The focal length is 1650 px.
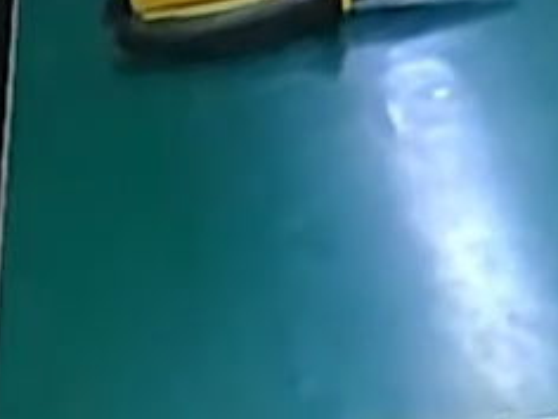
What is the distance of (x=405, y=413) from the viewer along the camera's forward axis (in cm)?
45.9

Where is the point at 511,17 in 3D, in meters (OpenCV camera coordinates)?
(0.094, -0.077, 0.668)

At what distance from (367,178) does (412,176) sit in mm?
17

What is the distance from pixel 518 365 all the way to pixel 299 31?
21.2cm

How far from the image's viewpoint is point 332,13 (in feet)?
2.123

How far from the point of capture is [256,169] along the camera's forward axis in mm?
606

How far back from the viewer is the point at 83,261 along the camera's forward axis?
0.621 metres

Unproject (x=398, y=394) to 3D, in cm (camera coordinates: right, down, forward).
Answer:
(3.4, 5.2, 46.4)

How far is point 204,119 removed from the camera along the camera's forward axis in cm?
62.4

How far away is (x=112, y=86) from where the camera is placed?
0.629 m

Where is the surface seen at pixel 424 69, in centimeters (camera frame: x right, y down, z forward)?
(5.5, -5.2, 62.0)

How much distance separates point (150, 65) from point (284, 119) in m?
0.063

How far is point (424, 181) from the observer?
1.800 feet

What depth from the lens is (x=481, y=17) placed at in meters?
0.667

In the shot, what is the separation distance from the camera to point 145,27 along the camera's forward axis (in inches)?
25.66
